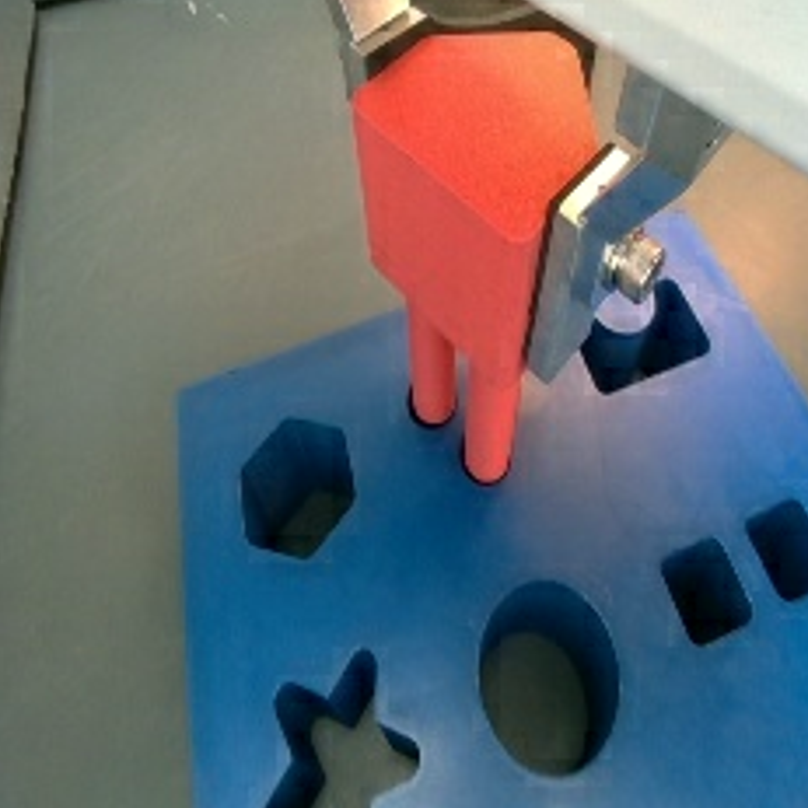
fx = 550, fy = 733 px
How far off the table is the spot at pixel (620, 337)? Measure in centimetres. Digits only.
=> 4.7
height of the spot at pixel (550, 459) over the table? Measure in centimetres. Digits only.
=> 5.0
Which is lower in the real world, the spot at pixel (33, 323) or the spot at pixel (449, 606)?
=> spot at pixel (33, 323)
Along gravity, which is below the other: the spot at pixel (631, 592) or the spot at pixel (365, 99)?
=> spot at pixel (631, 592)
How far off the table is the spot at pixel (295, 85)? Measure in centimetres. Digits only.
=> 0.0
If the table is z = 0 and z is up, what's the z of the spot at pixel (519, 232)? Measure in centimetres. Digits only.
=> 14.6
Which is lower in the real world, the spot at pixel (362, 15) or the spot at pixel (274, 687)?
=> spot at pixel (274, 687)
